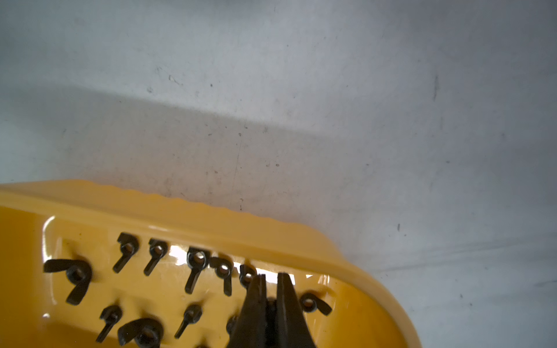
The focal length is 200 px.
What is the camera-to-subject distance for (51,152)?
13.6 centimetres

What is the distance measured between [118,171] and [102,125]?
30 mm

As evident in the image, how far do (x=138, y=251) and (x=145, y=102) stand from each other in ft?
0.317

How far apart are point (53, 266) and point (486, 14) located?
0.310 meters

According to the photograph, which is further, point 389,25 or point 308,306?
point 308,306

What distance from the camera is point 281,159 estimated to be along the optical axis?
12.9cm

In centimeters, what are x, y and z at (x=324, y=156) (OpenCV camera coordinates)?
(3.3, -1.1, 12.7)

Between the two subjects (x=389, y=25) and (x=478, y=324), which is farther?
(x=478, y=324)

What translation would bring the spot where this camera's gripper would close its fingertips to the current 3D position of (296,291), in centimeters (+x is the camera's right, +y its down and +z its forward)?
(1.6, 2.6, 4.1)

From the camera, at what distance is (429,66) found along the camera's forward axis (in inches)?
4.63

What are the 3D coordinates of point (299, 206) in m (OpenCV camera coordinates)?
(0.018, 0.020, 0.133)

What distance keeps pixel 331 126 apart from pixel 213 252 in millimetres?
111

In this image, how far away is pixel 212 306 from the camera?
0.463 feet

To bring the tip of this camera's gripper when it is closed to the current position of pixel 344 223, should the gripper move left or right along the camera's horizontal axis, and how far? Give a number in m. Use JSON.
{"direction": "right", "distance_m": 0.048}

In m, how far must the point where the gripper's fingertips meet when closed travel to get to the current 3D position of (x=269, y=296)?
0.047

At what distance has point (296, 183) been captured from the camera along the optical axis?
0.428ft

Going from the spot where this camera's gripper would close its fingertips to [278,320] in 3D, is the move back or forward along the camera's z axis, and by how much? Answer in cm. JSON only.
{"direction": "back", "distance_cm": 2.8}

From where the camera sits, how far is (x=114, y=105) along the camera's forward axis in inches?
5.08

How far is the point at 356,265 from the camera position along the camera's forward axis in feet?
0.445

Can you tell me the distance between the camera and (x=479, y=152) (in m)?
0.122

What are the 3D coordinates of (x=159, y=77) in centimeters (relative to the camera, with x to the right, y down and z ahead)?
(-7.3, -5.8, 12.5)

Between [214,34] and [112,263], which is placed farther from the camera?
[112,263]

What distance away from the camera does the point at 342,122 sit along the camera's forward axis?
12.4 centimetres

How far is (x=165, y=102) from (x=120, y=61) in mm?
37
